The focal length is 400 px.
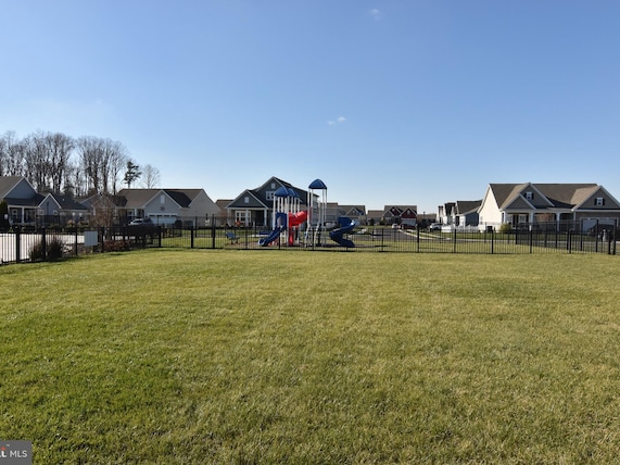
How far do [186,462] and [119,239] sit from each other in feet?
66.7

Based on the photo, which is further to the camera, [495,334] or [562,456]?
[495,334]

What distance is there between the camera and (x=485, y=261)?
15581 mm

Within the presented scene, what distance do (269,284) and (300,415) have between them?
6260 mm

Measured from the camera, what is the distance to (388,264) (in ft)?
46.3

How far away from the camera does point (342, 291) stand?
334 inches

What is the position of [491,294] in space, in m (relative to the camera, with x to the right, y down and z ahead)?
(3.75, 1.30, 8.35)

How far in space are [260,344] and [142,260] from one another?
11.1m

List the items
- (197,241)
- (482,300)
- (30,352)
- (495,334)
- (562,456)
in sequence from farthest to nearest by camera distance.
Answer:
(197,241) > (482,300) > (495,334) > (30,352) > (562,456)

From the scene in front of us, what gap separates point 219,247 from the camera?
2165 cm

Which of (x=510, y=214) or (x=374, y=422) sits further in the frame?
(x=510, y=214)

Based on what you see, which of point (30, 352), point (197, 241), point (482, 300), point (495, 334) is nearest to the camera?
point (30, 352)

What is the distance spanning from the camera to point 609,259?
16.5 m

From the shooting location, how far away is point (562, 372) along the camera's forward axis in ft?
13.5

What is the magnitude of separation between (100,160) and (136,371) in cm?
7543

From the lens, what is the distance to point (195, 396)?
341 cm

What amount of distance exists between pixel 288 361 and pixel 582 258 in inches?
681

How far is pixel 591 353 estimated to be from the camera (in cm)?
468

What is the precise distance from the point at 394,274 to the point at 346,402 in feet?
27.2

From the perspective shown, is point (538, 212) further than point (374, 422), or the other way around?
point (538, 212)

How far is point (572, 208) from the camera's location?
4706 cm

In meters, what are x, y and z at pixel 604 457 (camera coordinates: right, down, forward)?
(1.94, 1.48, 2.67)

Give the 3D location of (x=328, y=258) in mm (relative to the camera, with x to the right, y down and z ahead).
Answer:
(753, 1054, 16466)
